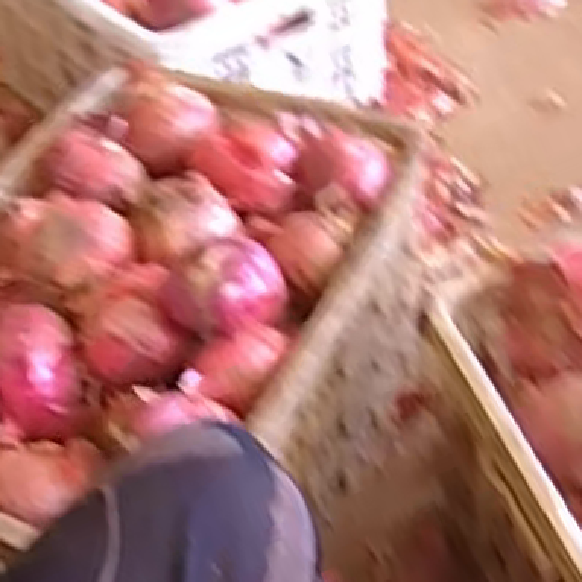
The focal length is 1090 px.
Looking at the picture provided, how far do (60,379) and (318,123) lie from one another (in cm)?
35.2

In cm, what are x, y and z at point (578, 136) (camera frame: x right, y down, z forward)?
(36.7, -20.0, 140.4)

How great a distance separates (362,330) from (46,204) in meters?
0.298

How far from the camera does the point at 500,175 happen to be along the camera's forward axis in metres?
1.373

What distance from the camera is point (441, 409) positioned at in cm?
91.1

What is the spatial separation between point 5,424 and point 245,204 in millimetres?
283

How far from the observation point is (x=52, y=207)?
3.084 feet

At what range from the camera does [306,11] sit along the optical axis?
125.1 cm

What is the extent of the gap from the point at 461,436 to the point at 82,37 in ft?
2.276

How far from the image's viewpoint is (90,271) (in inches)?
35.97

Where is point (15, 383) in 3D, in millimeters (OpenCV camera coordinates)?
(-214, 72, 843)

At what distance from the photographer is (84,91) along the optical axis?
42.20 inches

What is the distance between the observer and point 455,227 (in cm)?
129.7

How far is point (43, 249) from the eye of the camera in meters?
0.919

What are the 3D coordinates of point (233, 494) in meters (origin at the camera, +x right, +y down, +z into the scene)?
(-0.026, 0.091, 0.496)

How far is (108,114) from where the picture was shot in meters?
1.035

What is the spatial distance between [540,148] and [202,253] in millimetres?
703
